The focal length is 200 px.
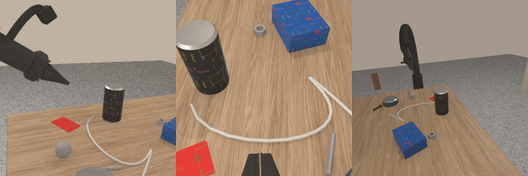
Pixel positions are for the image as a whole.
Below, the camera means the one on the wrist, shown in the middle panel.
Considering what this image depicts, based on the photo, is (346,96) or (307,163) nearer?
(307,163)

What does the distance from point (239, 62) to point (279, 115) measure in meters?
0.148

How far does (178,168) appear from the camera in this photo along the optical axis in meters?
0.296

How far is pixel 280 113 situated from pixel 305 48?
0.544ft

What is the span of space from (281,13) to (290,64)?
0.115 m

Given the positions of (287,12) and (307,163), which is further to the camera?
(287,12)

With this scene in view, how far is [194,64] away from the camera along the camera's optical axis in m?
0.301

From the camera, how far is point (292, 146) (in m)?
0.316

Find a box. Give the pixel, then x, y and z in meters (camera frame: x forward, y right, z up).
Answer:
(299, 25), at (0.416, 0.073, 0.128)

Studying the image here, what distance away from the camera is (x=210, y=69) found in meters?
0.317

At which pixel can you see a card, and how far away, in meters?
(185,164), 0.300 meters

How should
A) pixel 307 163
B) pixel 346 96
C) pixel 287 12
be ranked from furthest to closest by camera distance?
pixel 287 12 → pixel 346 96 → pixel 307 163

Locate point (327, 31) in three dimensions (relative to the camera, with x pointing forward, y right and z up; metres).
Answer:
(0.415, 0.128, 0.114)

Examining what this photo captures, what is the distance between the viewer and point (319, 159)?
0.304 m

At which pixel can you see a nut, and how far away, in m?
(259, 30), 0.477 m

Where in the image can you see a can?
(202, 55)

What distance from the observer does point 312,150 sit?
31.2 cm

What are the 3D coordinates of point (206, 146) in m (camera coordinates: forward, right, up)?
(0.316, -0.092, -0.092)

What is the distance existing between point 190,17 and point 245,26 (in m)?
0.150

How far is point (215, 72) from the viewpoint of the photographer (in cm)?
32.8

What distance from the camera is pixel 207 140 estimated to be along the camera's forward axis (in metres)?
0.322
